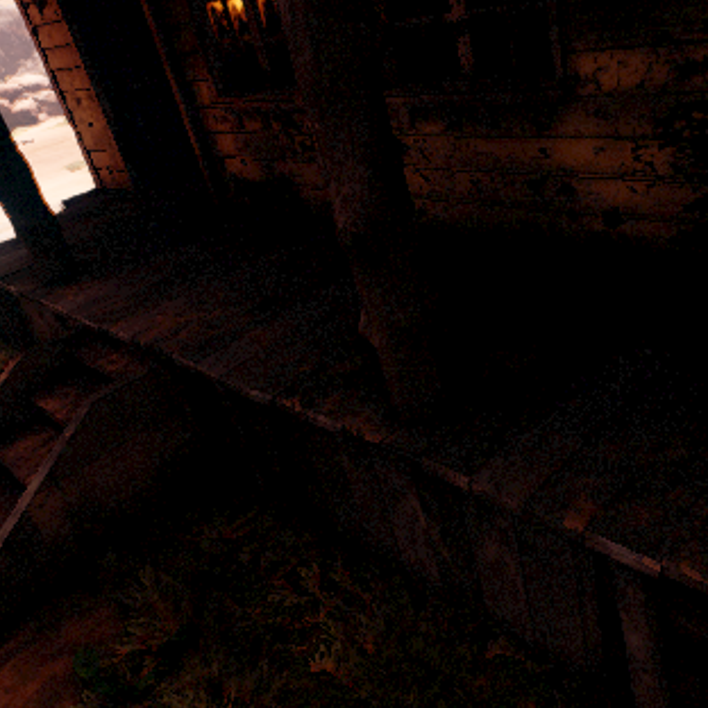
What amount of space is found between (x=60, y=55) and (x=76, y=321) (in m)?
4.18

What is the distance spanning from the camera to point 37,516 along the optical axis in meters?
4.10

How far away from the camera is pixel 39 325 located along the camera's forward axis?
6.56 metres

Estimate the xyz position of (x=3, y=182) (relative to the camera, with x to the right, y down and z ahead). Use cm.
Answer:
(-244, -119, 557)

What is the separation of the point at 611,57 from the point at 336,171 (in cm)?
186

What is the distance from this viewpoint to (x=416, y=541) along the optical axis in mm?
3351

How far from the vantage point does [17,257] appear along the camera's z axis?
708 centimetres

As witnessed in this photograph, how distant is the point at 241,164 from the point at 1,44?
3284cm

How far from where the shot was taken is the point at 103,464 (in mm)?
4276

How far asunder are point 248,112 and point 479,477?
4.35m

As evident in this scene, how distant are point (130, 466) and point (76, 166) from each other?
1386 centimetres

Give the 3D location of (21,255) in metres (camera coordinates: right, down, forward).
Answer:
(-2.98, -0.87, 7.11)

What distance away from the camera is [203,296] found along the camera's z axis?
4.99 metres

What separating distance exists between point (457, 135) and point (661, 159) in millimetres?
1352

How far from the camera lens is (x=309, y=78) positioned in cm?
238

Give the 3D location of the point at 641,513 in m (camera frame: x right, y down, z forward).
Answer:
(0.94, 0.52, 2.23)

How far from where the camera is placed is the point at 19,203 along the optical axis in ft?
18.6

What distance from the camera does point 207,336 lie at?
4354 millimetres
